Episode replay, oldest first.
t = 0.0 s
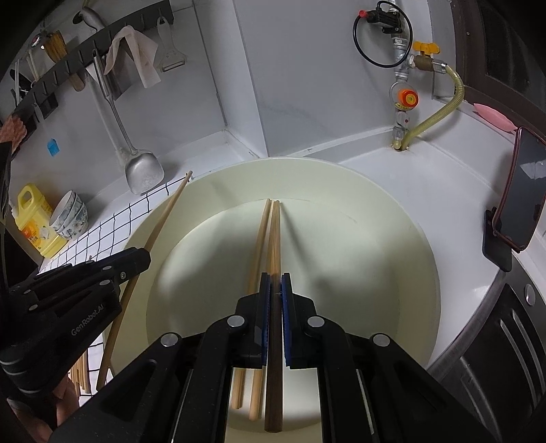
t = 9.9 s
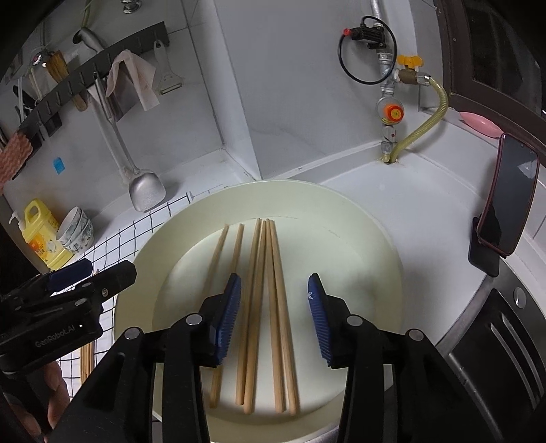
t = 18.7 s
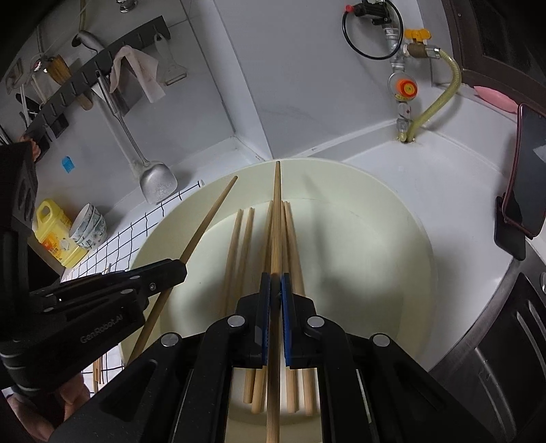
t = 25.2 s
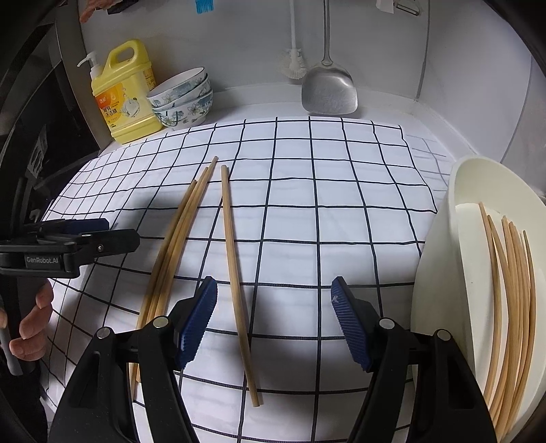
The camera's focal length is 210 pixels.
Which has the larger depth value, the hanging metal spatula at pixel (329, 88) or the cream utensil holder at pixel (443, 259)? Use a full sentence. Checking the hanging metal spatula at pixel (329, 88) against the cream utensil holder at pixel (443, 259), the farther from the camera turns out to be the hanging metal spatula.
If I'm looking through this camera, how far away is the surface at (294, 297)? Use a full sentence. Judging by eye, the surface at (294, 297) is 145 mm from the camera.
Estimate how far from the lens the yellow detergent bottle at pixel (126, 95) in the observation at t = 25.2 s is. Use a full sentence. The distance between the camera and the yellow detergent bottle at pixel (126, 95) in the observation at t = 25.2 s comes out to 258 mm.
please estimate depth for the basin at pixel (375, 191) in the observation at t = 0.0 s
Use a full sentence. The depth at the basin at pixel (375, 191) in the observation at t = 0.0 s is 181 mm.
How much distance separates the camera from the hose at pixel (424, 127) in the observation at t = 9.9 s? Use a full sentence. Along the camera's viewing axis, the hose at pixel (424, 127) in the observation at t = 9.9 s is 255 mm out.
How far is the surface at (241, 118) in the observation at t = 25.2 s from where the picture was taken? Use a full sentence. The surface at (241, 118) in the observation at t = 25.2 s sits 330 mm from the camera.
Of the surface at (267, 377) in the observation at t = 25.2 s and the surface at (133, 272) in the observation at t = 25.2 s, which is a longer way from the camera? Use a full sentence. Given the surface at (267, 377) in the observation at t = 25.2 s and the surface at (133, 272) in the observation at t = 25.2 s, the farther one from the lens is the surface at (133, 272) in the observation at t = 25.2 s.
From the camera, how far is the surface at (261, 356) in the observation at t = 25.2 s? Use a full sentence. Measured from the camera, the surface at (261, 356) in the observation at t = 25.2 s is 122 mm away.
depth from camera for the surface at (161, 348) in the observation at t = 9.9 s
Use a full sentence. In camera coordinates, the surface at (161, 348) in the observation at t = 9.9 s has a depth of 64 mm.
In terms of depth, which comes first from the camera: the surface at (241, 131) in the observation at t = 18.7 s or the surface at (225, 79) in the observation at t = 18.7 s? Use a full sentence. Of the surface at (241, 131) in the observation at t = 18.7 s and the surface at (225, 79) in the observation at t = 18.7 s, the lower depth value goes to the surface at (225, 79) in the observation at t = 18.7 s.
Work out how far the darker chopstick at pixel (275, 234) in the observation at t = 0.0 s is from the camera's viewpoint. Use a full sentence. In camera coordinates, the darker chopstick at pixel (275, 234) in the observation at t = 0.0 s has a depth of 218 mm.
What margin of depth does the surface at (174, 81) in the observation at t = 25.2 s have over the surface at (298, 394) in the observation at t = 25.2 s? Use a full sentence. Relative to the camera, the surface at (174, 81) in the observation at t = 25.2 s is deeper than the surface at (298, 394) in the observation at t = 25.2 s by 183 mm.
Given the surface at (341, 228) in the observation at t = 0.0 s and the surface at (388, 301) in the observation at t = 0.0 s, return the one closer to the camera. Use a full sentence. Comparing the surface at (341, 228) in the observation at t = 0.0 s and the surface at (388, 301) in the observation at t = 0.0 s, the smaller distance from the camera belongs to the surface at (388, 301) in the observation at t = 0.0 s.
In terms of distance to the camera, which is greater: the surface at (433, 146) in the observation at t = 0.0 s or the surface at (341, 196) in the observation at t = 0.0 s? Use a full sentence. Between the surface at (433, 146) in the observation at t = 0.0 s and the surface at (341, 196) in the observation at t = 0.0 s, the greater distance from the camera belongs to the surface at (433, 146) in the observation at t = 0.0 s.
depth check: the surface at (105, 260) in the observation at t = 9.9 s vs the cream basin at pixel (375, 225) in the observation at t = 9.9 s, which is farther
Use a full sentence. Between the surface at (105, 260) in the observation at t = 9.9 s and the cream basin at pixel (375, 225) in the observation at t = 9.9 s, the one lying at greater depth is the surface at (105, 260) in the observation at t = 9.9 s.
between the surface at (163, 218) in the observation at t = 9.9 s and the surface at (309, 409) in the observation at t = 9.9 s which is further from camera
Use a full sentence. Measured from the camera, the farther of the surface at (163, 218) in the observation at t = 9.9 s and the surface at (309, 409) in the observation at t = 9.9 s is the surface at (163, 218) in the observation at t = 9.9 s.
